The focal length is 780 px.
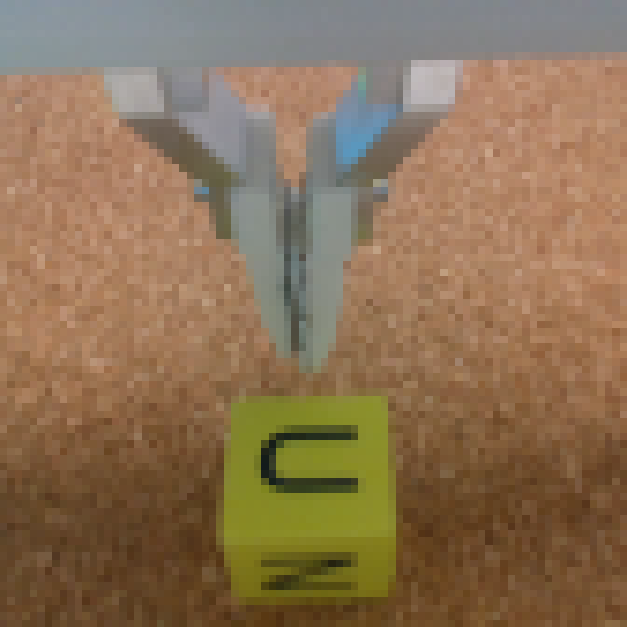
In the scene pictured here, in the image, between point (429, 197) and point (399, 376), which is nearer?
point (399, 376)

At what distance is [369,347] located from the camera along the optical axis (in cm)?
22.5

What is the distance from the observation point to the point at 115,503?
0.195 metres

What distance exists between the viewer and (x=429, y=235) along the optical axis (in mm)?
253

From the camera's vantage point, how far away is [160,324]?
0.759 ft

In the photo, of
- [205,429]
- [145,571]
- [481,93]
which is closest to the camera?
[145,571]

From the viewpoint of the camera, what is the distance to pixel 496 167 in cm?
27.4

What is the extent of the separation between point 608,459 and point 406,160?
0.126m

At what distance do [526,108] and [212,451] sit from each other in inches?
7.05

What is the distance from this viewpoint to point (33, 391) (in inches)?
8.53

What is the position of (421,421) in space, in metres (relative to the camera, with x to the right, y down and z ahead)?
(0.027, 0.029, 0.209)

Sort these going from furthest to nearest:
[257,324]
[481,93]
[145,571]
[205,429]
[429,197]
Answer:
1. [481,93]
2. [429,197]
3. [257,324]
4. [205,429]
5. [145,571]

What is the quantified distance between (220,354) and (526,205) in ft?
0.376

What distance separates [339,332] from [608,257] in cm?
8.9

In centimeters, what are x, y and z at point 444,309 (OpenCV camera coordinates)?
(3.7, -0.1, 23.3)

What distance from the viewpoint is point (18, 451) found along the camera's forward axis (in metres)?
0.205

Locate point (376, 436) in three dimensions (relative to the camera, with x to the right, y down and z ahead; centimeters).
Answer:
(1.2, 2.6, 16.8)

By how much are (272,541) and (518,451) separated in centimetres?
7.8

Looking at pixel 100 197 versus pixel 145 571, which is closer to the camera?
pixel 145 571

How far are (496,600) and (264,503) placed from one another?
0.061 meters

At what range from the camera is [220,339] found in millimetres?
227

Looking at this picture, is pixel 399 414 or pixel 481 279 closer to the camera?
pixel 399 414

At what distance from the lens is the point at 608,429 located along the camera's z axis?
0.679 ft
